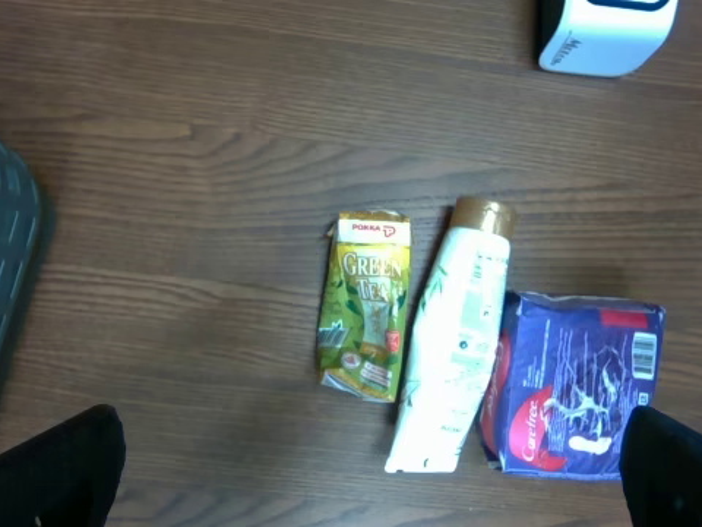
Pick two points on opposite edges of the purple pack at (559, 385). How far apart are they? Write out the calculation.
Physical size ≈ 11.2 cm
Edges: (493, 376), (651, 398)
Size in pixels = √((651 − 493)² + (398 − 376)²) = 160 px
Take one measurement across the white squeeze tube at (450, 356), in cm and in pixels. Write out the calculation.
Physical size ≈ 20.6 cm
Edges: (428, 472), (482, 199)
Size in pixels = √((482 − 428)² + (472 − 199)²) = 278 px
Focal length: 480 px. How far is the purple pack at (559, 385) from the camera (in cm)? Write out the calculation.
Distance from the camera = focal length × physical size / size in pixels = 480 × 11.2 / 160 = 33.6 cm
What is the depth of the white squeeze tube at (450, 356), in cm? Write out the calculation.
Distance from the camera = focal length × physical size / size in pixels = 480 × 20.6 / 278 = 35.6 cm
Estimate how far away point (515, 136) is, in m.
0.408
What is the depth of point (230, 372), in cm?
36.9
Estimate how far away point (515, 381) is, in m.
0.333
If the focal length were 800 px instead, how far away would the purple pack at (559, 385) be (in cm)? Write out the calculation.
Distance from the camera = focal length × physical size / size in pixels = 800 × 11.2 / 160 = 56.0 cm
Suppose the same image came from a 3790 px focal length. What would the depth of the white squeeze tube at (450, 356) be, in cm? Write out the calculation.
Distance from the camera = focal length × physical size / size in pixels = 3790 × 20.6 / 278 = 280.8 cm
